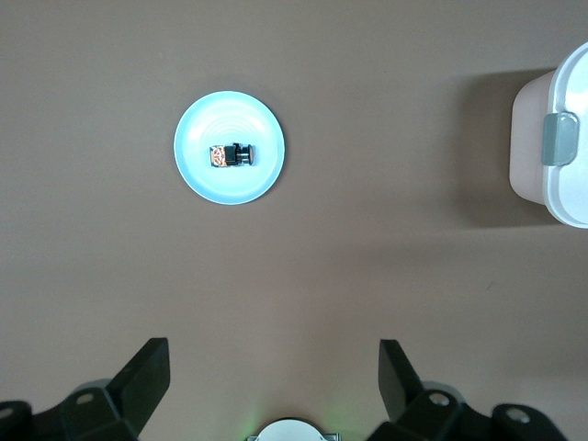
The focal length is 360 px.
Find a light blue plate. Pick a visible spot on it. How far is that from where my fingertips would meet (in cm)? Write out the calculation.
Where the fingertips would meet: pixel (274, 359), depth ≈ 16.4 cm
Light blue plate: pixel (223, 118), depth ≈ 59.1 cm
Forward = object depth − fingertip depth = 59.1 − 16.4 = 42.7 cm
Right of the fingertips ≈ -11.1 cm
Down from the fingertips ≈ -23.8 cm
Distance = √(forward² + right² + down²) = √(42.7² + (-11.1)² + (-23.8)²) = 50.1 cm
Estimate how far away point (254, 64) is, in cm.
57.9
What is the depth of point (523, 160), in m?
0.538
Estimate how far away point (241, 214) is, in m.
0.629
